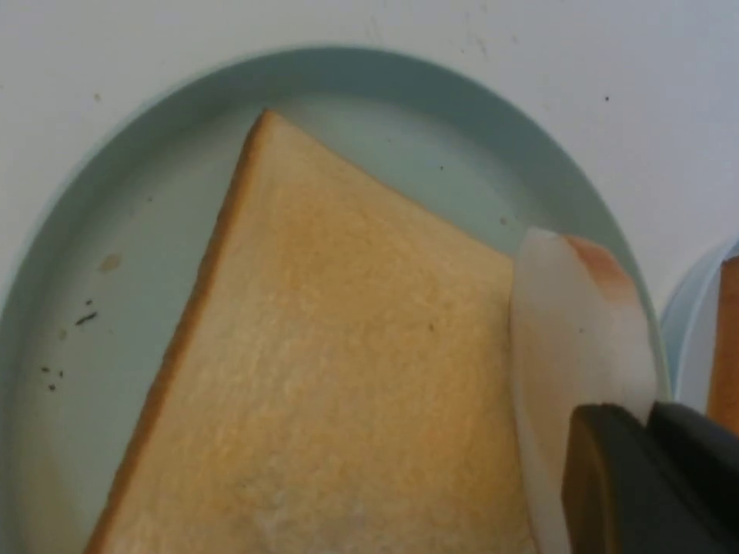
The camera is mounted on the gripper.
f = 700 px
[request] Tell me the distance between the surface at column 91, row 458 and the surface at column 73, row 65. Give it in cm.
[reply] 9.6 centimeters
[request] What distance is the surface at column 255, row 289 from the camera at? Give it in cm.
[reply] 14.6 centimeters
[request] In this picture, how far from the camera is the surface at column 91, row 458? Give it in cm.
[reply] 14.5 centimeters
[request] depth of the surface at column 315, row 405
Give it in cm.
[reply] 14.6 centimeters
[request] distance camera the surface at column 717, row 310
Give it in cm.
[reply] 26.3 centimeters
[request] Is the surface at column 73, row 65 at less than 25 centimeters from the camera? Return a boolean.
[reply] True
